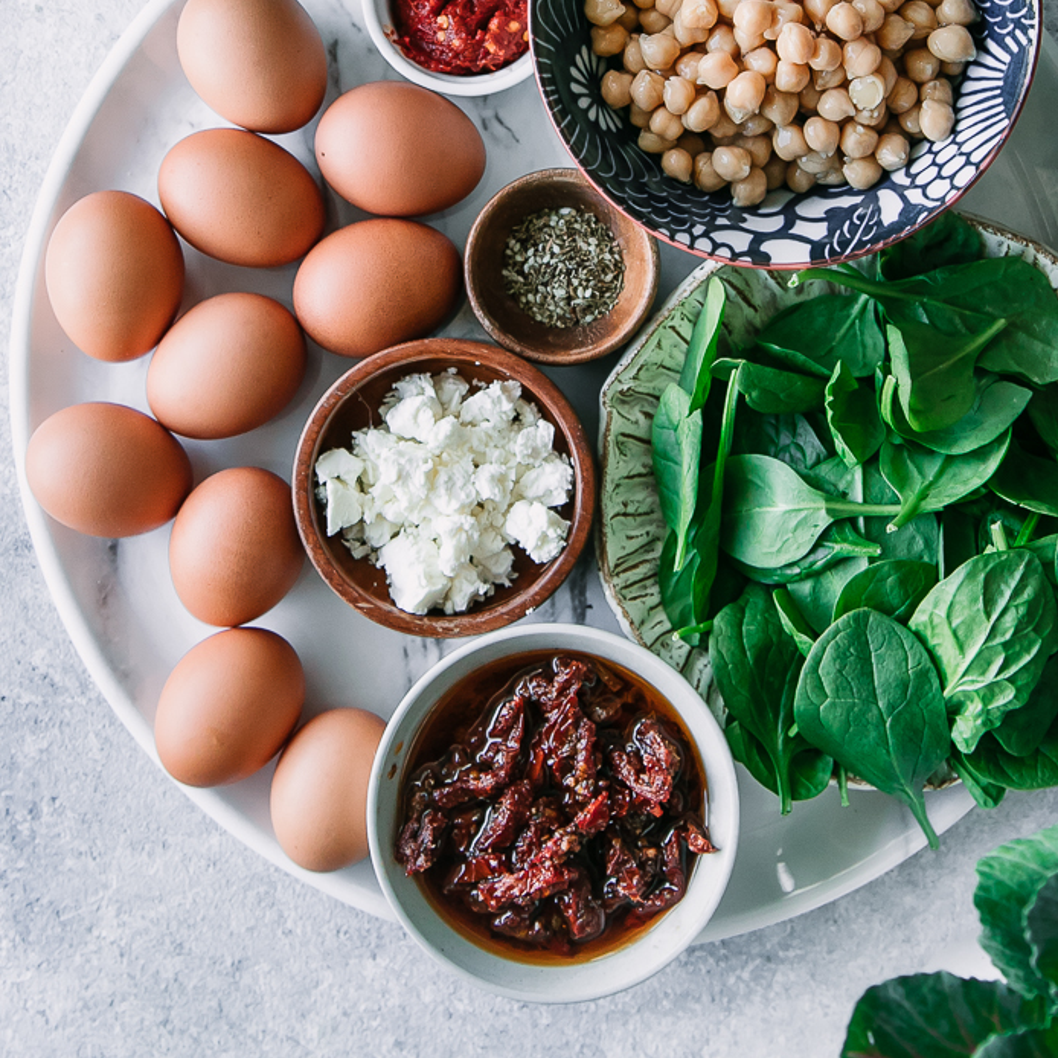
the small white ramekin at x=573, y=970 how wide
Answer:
12.1 cm
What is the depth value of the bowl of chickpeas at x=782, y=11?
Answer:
55.9 cm
